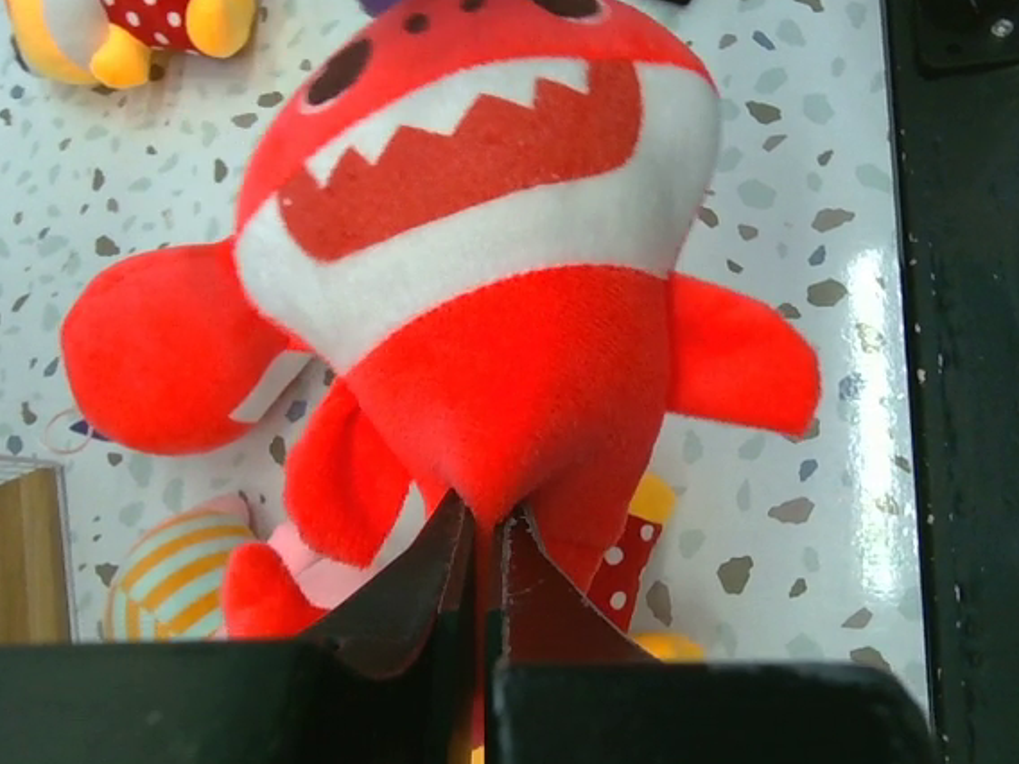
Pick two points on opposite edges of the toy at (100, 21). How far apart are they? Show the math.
Real span ≈ 16.1 cm
Edges: (11, 21), (252, 21)
Apparent span = 252 - 11 = 241 px
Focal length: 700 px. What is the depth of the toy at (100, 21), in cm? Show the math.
Depth = focal length · real span / apparent span = 700 · 16.1 / 241 = 46.8 cm
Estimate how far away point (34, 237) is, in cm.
51.0
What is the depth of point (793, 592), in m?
0.33
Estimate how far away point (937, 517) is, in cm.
31.4
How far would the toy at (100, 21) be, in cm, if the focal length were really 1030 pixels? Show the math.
Depth = focal length · real span / apparent span = 1030 · 16.1 / 241 = 68.8 cm
